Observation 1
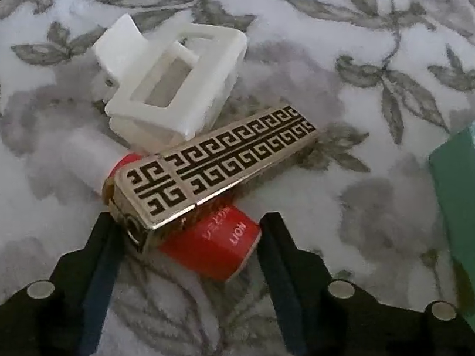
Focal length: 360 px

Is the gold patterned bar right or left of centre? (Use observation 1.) left
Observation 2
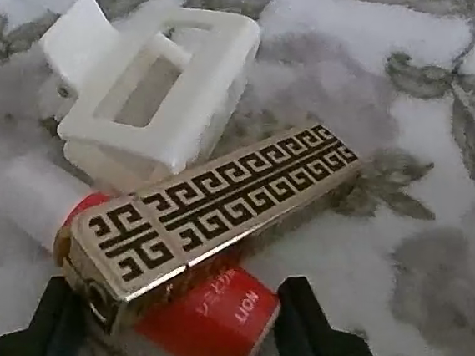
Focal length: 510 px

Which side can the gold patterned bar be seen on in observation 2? left
